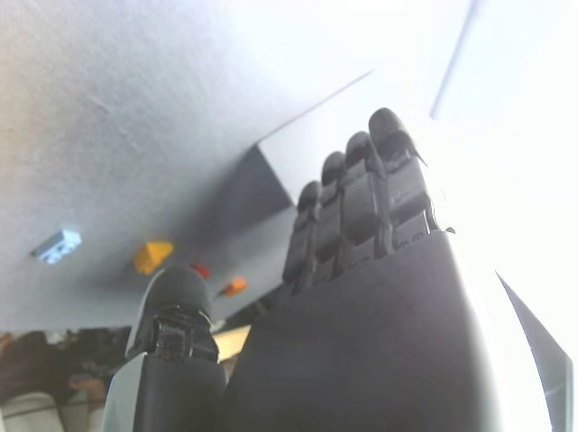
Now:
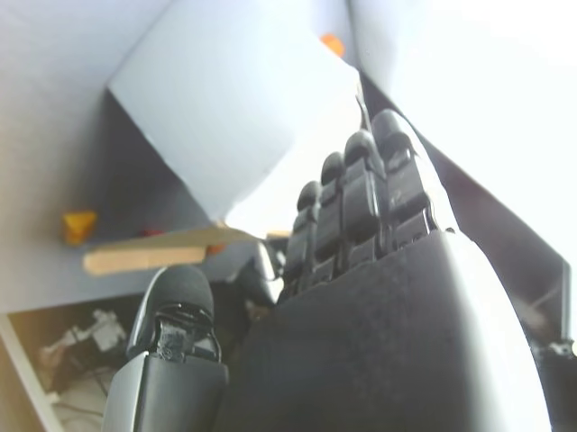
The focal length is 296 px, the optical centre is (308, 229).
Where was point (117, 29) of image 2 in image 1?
[289, 101]
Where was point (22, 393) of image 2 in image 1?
out of view
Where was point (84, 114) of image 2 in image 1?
[224, 160]
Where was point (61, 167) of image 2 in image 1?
[176, 200]
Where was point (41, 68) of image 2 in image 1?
[222, 119]
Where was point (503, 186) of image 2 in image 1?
[522, 283]
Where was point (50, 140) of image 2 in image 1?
[186, 177]
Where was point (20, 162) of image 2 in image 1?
[151, 190]
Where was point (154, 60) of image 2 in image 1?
[310, 134]
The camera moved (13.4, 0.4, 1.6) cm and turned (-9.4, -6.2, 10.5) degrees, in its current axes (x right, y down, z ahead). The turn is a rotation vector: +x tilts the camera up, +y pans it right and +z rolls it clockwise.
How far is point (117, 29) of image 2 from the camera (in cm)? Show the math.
Same point in image 1: (289, 101)
Lens distortion: small
With the camera's turn undone = (289, 101) rotated by (9.4, 6.2, -10.5) degrees = (291, 43)
Parallax in x = 291 − 117 = 174 px
Pixels from centre = 291 − 308 = -17 px
Depth = (focal length × move right − pixels from centre × move ahead) / parallax = (296 × 13.4 − (-17) × 1.6) / 174 = (3966.4 − (-27.2)) / 174 = 3993.6 / 174 = 23.0 cm
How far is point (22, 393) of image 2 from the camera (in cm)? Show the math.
Same point in image 1: out of view, so can't triangulate
Estimated depth ≈ 51.9 cm
